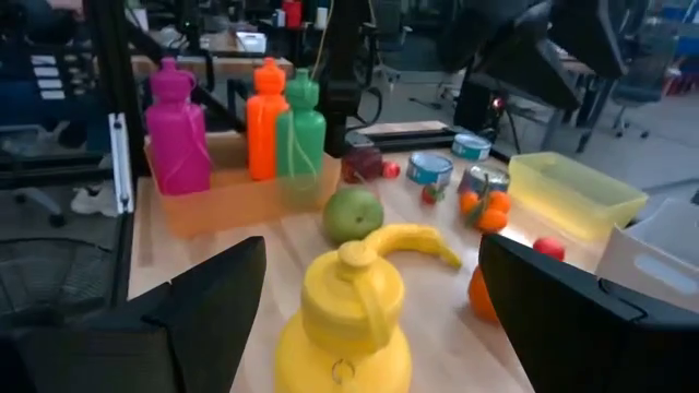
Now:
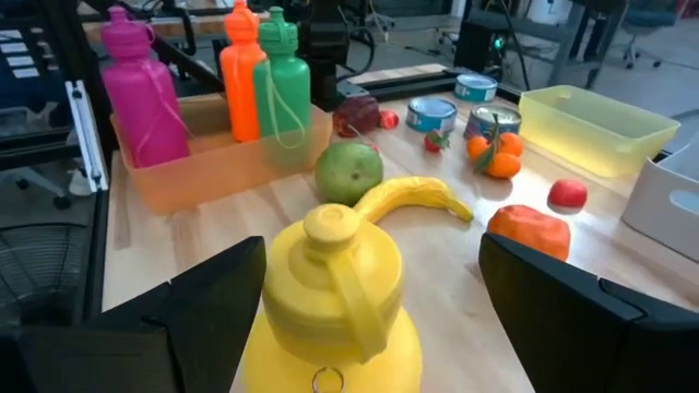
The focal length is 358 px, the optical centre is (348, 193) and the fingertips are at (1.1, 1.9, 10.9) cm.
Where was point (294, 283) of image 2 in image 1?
[327, 293]
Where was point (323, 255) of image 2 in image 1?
[350, 276]
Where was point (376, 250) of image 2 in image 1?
[386, 276]
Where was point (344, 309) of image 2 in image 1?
[364, 313]
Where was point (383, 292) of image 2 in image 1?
[390, 304]
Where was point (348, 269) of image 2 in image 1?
[368, 286]
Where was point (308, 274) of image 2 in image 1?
[338, 288]
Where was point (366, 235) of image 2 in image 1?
[379, 265]
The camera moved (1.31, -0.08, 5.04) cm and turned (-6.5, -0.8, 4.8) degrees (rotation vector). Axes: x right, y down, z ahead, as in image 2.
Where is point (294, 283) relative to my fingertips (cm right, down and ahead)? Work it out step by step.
Same point in image 1: (327, 293)
Lens distortion: small
Without the rotation = (327, 293) rotated by (6.5, 0.8, -4.8) degrees = (339, 252)
Parallax in x = 339 - 294 = 45 px
Pixels from centre = 339 - 348 = -9 px
Depth = (focal length · move right - pixels from centre · move ahead) / parallax = (358 · 1.31 - (-9) · 5.04) / 45 = (468.98 - (-45.36)) / 45 = 514.34 / 45 = 11.4 cm
Right of the camera = (x - centre x) · depth / focal length = (294 - 348) · 11.4 / 358 = -1.7 cm
Down from the camera = (y - centre y) · depth / focal length = (283 - 193) · 11.4 / 358 = 2.9 cm
From the fingertips = (right, down, depth) - fingertips = (-1.7, 2.9, 11.4) - (1.1, 1.9, 10.9) = (-2.8, 1.0, 0.5) cm
Between the fingers? maybe
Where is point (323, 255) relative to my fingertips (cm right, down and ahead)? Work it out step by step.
Same point in image 1: (350, 276)
Lens distortion: small
Without the rotation = (350, 276) rotated by (6.5, 0.8, -4.8) degrees = (360, 234)
Parallax in x = 360 - 323 = 37 px
Pixels from centre = 360 - 348 = 12 px
Depth = (focal length · move right - pixels from centre · move ahead) / parallax = (358 · 1.31 - 12 · 5.04) / 37 = (468.98 - 60.48) / 37 = 408.5 / 37 = 11.0 cm
Right of the camera = (x - centre x) · depth / focal length = (323 - 348) · 11.0 / 358 = -0.8 cm
Down from the camera = (y - centre y) · depth / focal length = (255 - 193) · 11.0 / 358 = 1.9 cm
From the fingertips = (right, down, depth) - fingertips = (-0.8, 1.9, 11.0) - (1.1, 1.9, 10.9) = (-1.9, 0.0, 0.1) cm
Between the fingers? yes
